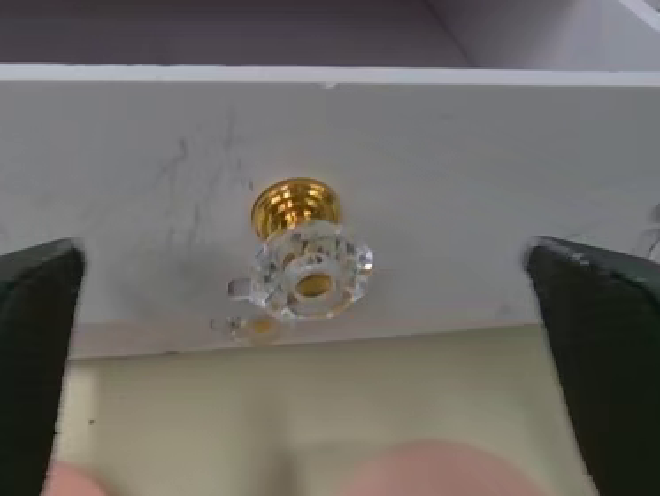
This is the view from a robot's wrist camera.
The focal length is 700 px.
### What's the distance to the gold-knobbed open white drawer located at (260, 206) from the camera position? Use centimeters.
10.9cm

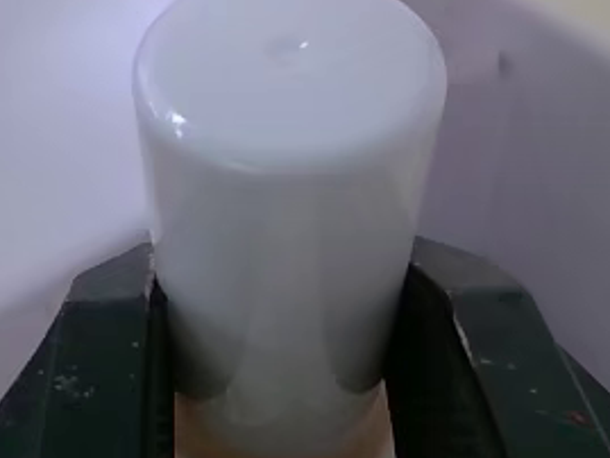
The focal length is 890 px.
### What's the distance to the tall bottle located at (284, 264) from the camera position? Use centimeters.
7.5cm

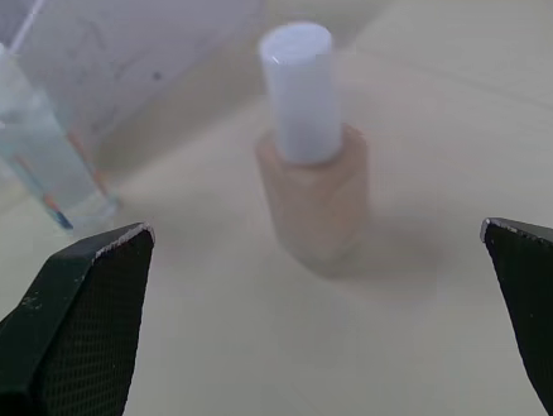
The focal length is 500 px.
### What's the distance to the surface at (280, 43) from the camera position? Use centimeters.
15.3cm

